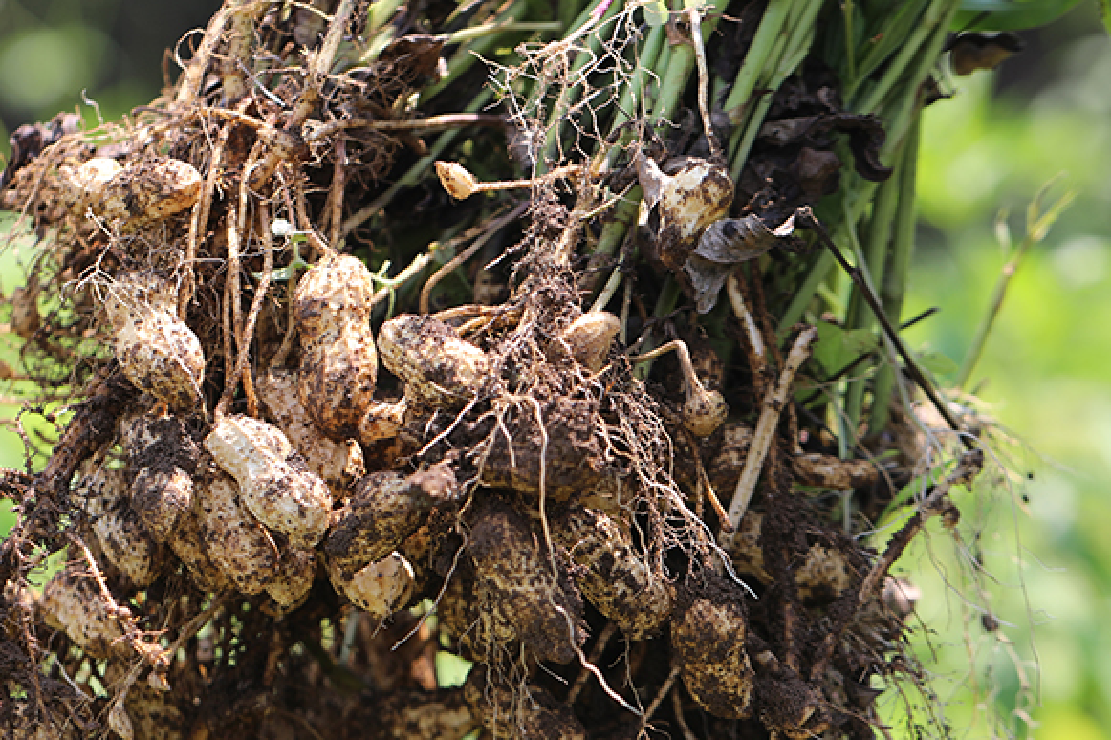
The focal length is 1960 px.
How long would the peanut pod at x=335, y=345 be if I held it up to a ruler? No need to be exact. Reply in plain English.
Measured end to end, the peanut pod at x=335, y=345 is approximately 4 cm.
how far away is the peanut pod at x=335, y=345 from the cluster of peanut pod at x=435, y=597
No need to be exact. Reply in plain English.
Straight-line distance, the cluster of peanut pod at x=435, y=597 to the peanut pod at x=335, y=345: 6 cm.
